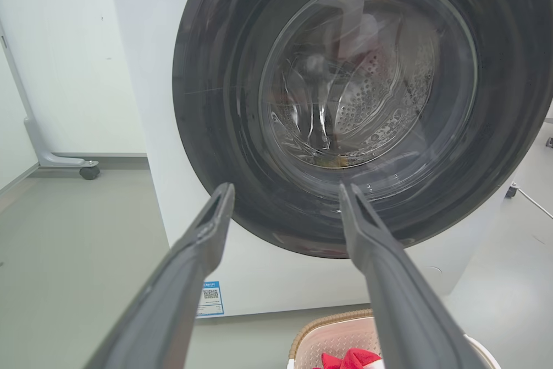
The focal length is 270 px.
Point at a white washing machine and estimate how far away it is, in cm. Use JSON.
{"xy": [321, 79], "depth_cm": 38.2}
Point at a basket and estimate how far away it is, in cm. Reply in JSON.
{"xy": [339, 332], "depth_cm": 47.7}
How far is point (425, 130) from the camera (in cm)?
41.2
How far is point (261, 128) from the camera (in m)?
0.37
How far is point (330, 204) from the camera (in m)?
0.44
